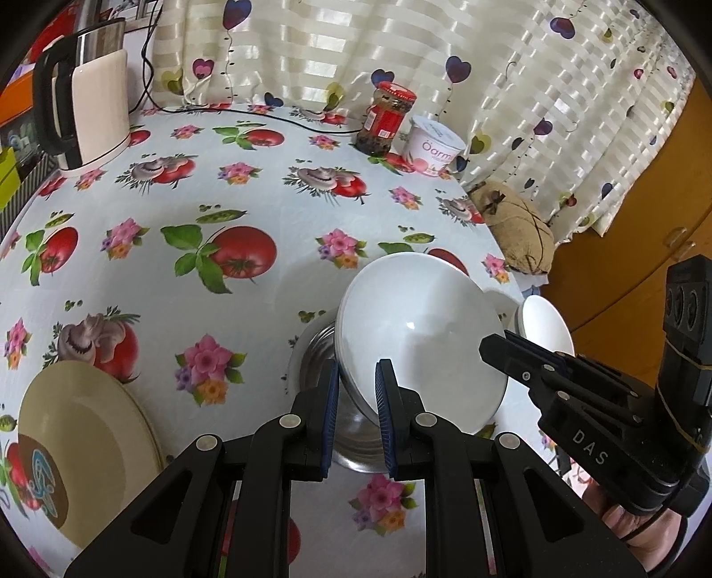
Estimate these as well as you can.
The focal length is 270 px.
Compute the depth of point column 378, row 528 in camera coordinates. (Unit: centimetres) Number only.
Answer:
15.9
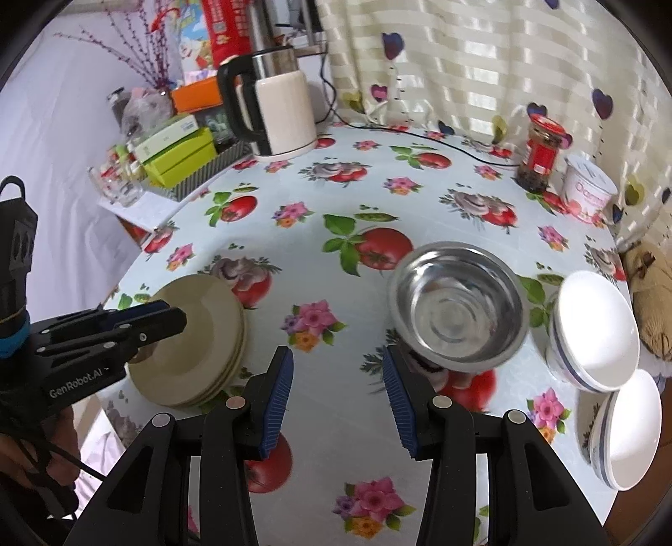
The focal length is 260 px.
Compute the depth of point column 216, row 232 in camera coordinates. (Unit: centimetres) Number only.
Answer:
35.7
